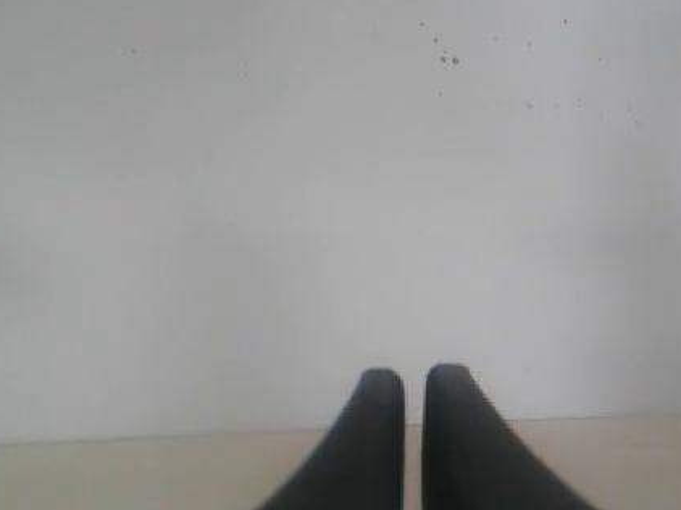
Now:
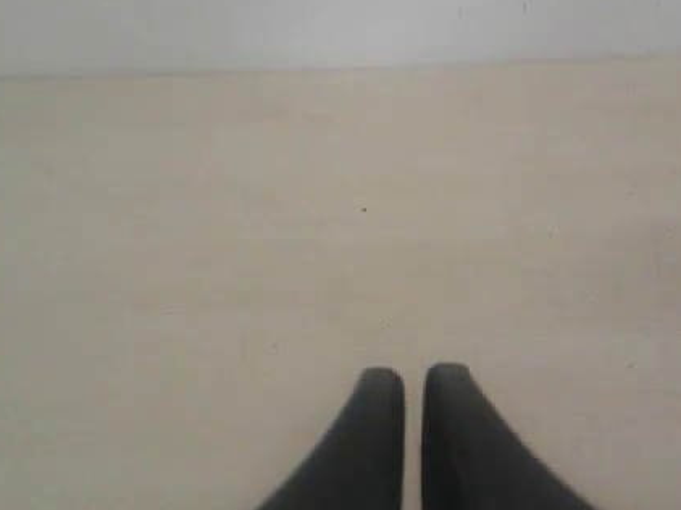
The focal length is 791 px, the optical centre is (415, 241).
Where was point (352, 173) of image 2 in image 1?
out of view
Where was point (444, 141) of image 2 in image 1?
hidden
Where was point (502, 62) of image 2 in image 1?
[511, 420]
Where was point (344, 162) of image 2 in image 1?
out of view
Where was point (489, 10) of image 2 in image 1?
[496, 374]
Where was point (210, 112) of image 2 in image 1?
[234, 477]
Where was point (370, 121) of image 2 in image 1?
hidden
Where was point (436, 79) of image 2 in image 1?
hidden
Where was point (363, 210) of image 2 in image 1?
out of view
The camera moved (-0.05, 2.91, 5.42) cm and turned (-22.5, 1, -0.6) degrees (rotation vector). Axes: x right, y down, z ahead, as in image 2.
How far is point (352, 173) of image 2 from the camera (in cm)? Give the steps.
In image 1: out of view, so can't triangulate
Depth by eye ≈ 53.9 cm
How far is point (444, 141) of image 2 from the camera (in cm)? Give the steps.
In image 1: hidden, so can't triangulate
Depth by eye ≈ 57.5 cm
